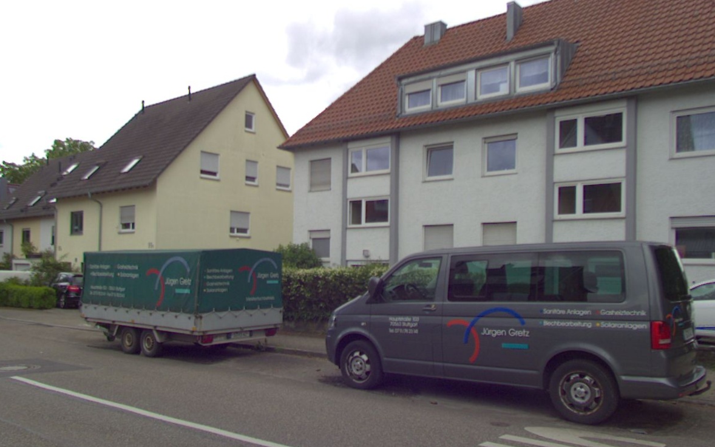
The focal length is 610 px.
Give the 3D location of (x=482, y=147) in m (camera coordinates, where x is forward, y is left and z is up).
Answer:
(20.38, -4.03, 2.41)

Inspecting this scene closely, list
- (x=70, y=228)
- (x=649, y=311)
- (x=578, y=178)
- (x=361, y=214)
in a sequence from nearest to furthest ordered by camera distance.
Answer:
(x=649, y=311) → (x=578, y=178) → (x=361, y=214) → (x=70, y=228)

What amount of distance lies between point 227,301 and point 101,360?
2794mm

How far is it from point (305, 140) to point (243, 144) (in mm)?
8071

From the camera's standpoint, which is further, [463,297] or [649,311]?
[463,297]

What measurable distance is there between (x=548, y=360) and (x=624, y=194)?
12104mm

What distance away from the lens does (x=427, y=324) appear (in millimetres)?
7772

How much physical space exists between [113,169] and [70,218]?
3956 millimetres

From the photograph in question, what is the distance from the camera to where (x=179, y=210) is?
28327mm

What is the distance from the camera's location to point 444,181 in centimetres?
2105

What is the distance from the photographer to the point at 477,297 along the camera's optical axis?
7.46m

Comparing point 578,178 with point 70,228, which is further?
point 70,228

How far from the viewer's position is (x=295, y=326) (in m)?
14.7

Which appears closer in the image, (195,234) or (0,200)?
(195,234)

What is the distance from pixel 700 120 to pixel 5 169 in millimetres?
69350

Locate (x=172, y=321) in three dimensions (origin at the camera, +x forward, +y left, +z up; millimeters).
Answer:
(10729, 3373, -1732)

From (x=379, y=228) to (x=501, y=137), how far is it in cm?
529

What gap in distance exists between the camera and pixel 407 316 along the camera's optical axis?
7952 millimetres

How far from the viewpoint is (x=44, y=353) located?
39.8 ft

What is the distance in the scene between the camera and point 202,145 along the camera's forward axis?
29567 mm

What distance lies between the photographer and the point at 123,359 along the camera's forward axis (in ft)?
37.2

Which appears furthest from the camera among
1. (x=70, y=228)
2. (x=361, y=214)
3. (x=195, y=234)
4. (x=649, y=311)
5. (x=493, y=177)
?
(x=70, y=228)

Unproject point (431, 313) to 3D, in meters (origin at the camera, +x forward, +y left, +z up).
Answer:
(7.82, -0.94, -1.13)
